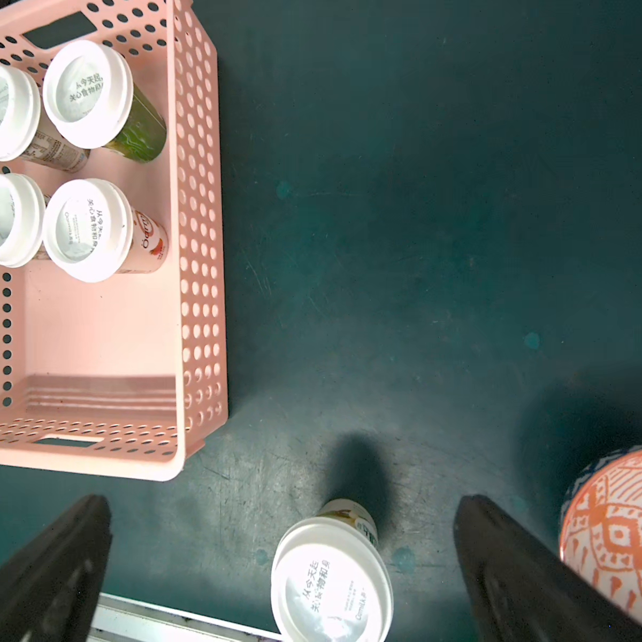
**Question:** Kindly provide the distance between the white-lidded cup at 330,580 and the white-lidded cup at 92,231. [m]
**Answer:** approx. 0.271 m

